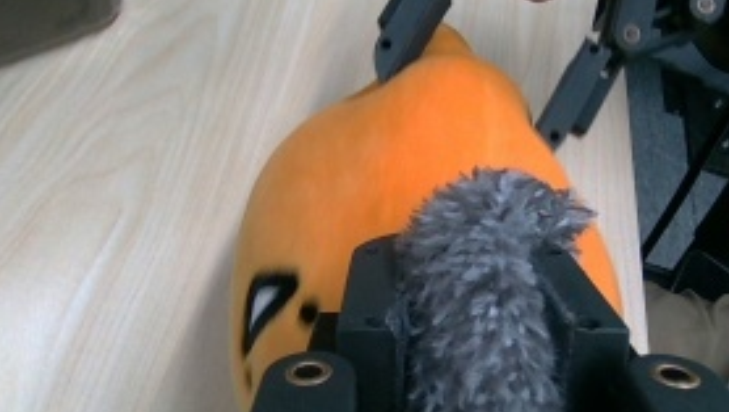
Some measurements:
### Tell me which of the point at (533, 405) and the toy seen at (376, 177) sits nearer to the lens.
point at (533, 405)

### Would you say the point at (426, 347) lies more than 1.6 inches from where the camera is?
yep

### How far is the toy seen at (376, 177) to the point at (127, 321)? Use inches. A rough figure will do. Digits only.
5

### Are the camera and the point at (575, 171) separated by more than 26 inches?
nope

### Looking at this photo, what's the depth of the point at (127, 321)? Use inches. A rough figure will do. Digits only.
8

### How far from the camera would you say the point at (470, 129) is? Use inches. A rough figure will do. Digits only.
5

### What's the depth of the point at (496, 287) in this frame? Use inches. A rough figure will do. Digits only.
3

